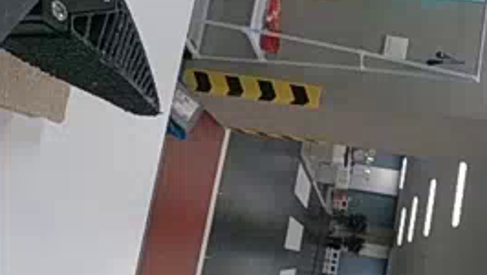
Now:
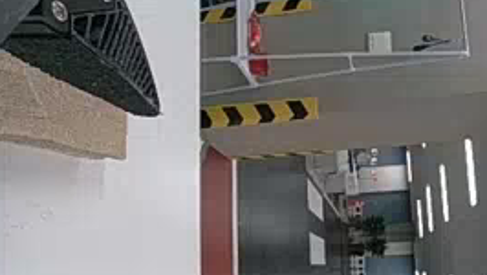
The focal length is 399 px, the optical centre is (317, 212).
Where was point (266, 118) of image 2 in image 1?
[266, 96]
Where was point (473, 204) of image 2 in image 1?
[454, 225]
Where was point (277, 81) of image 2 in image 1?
[285, 62]
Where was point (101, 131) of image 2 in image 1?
[39, 93]
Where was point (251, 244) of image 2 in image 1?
[228, 217]
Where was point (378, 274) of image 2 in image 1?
[349, 270]
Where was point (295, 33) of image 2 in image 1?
[314, 18]
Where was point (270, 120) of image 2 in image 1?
[270, 98]
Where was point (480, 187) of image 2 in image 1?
[464, 211]
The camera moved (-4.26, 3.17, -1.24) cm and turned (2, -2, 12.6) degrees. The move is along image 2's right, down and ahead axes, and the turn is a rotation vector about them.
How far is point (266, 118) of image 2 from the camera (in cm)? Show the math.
Same point in image 1: (266, 96)
Lens distortion: small
Corrected for the turn = (266, 96) rotated by (-2, 2, -12.6) degrees = (258, 124)
Shift in x = 258 - 266 = -8 px, too small to triangulate
Depth ≈ 230.1 cm
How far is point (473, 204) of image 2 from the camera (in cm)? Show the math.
Same point in image 1: (454, 225)
Lens distortion: small
Corrected for the turn = (454, 225) rotated by (-2, 2, -12.6) degrees = (471, 207)
Shift in y = 207 - 204 = 3 px, too small to triangulate
Depth ≈ 662.9 cm
